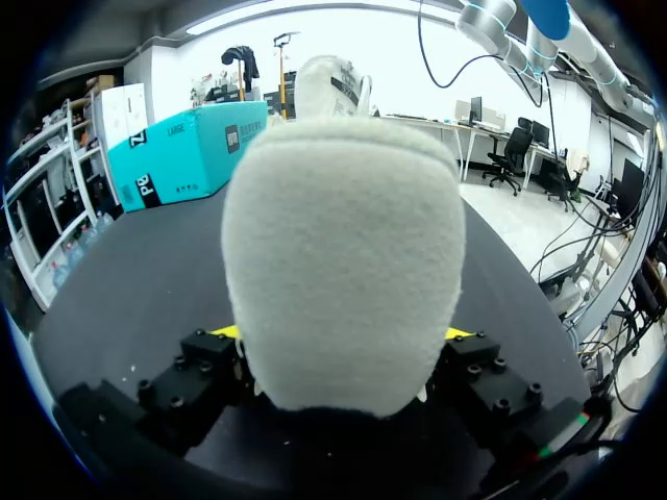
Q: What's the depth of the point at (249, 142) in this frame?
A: 46.2 cm or so.
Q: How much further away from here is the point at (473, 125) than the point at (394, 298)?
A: It's 230.2 cm farther away.
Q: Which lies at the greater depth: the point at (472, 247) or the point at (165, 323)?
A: The point at (472, 247), I'd say.
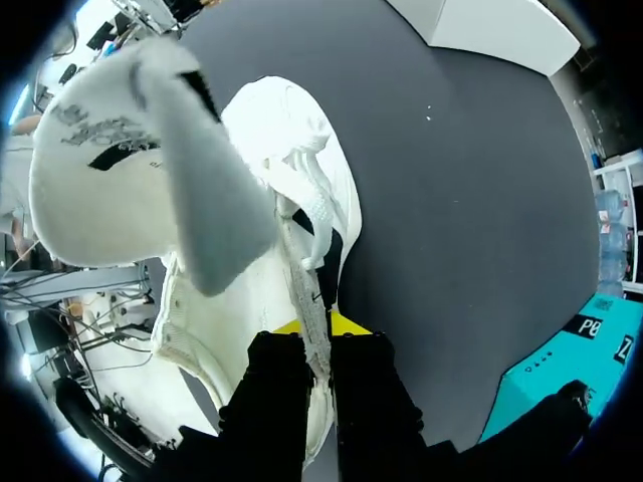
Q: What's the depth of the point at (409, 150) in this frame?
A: 16.3 cm or so.
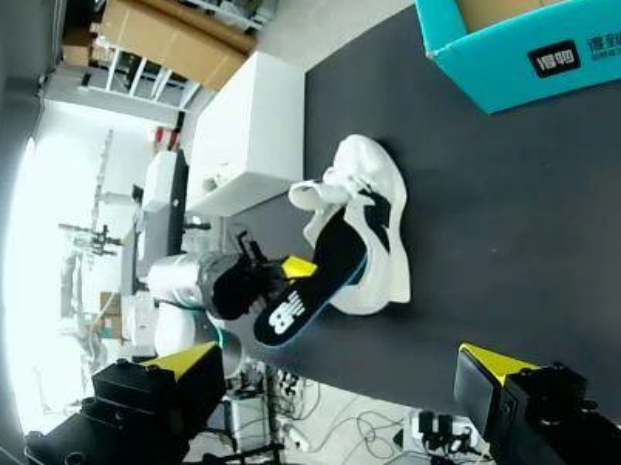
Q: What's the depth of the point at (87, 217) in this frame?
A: 401.1 cm or so.
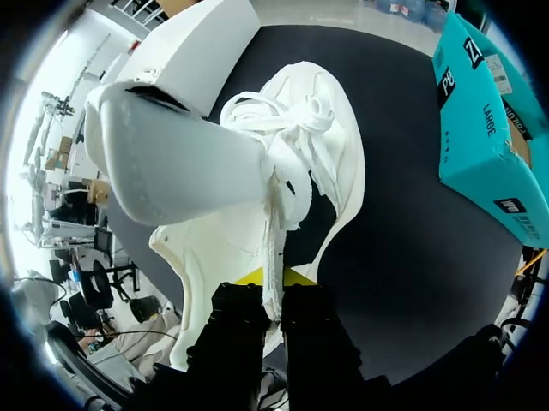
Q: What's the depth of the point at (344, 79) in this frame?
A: 23.5 cm or so.
